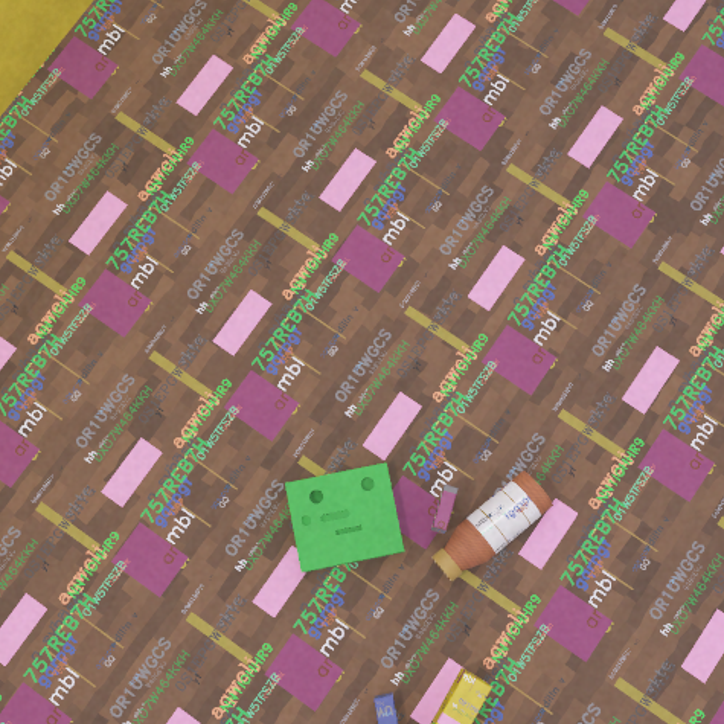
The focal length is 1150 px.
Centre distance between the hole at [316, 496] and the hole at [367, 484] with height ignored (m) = 0.05 meters
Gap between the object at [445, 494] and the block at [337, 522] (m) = 0.03 meters
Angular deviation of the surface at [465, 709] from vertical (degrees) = 90 degrees
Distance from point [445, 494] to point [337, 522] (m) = 0.11 meters
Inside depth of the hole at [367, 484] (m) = 0.01 meters
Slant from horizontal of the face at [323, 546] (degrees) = 0 degrees
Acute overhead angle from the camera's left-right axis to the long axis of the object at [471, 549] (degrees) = 39 degrees
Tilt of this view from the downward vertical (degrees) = 11 degrees
